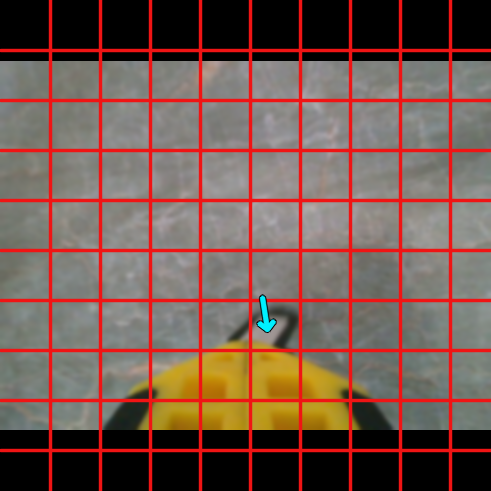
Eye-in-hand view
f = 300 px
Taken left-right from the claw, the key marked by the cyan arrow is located 0.9 cm to the right.
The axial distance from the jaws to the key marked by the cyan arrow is 4.3 cm.
